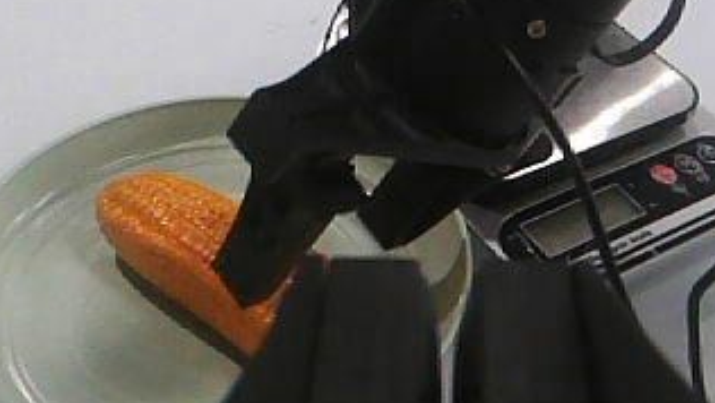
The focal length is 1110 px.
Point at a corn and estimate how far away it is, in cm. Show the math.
Position in the image: (164, 220)
Edge pixels: (161, 293), (231, 200)
Span in pixels = √((231 − 161)² + (293 − 200)²) = 116 px
Physical span ≈ 4.3 cm
Depth = focal length × physical span ÷ span in pixels = 1110 × 4.3 ÷ 116 = 41.1 cm
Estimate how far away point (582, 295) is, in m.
0.103
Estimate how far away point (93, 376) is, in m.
0.404
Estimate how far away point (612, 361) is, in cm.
9.2
